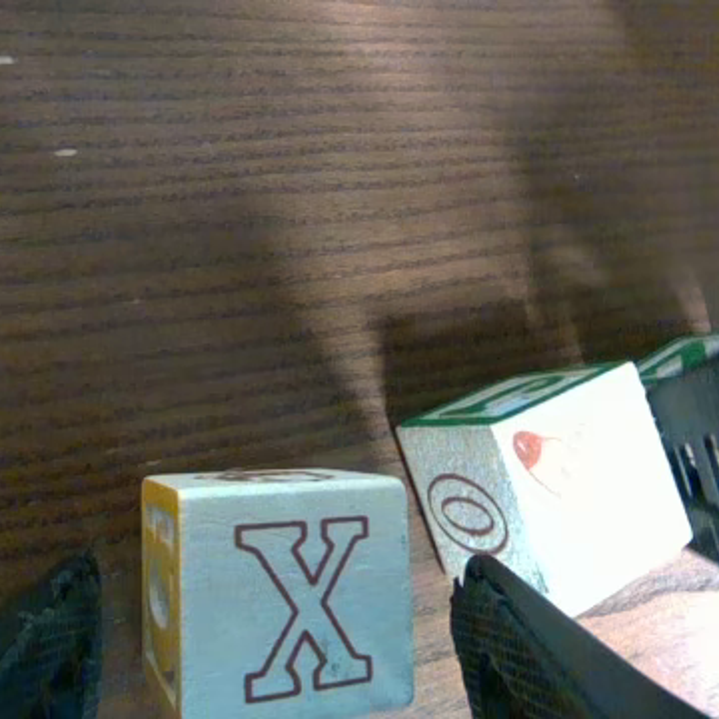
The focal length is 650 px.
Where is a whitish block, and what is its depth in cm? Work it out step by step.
Pixel: (546, 490)
Opposite edges: (432, 533), (664, 456)
Size in pixels = √((664 - 432)² + (533 - 456)²) = 244 px
Real size ≈ 3.9 cm
Depth = focal length · real size / size in pixels = 650 · 3.9 / 244 = 10.4 cm
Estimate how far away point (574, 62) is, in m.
0.147
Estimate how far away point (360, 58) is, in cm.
12.7
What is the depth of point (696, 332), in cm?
15.0
